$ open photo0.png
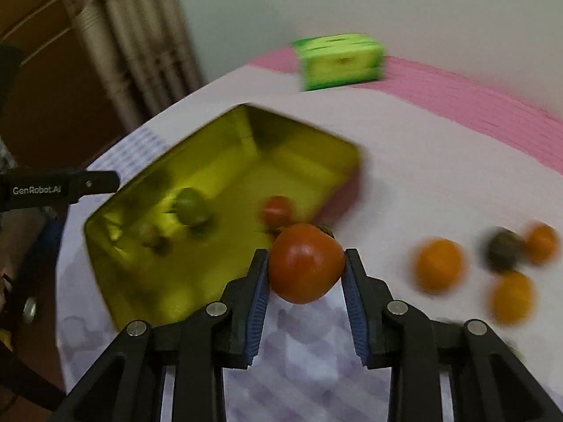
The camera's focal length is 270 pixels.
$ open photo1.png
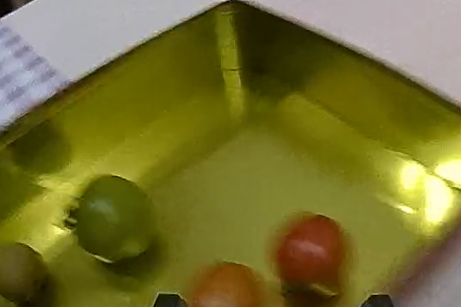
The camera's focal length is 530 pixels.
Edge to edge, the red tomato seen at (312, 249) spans 0.028 m.
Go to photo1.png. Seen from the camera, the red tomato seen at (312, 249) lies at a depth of 0.192 m.
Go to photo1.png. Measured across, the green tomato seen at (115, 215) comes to 0.037 m.
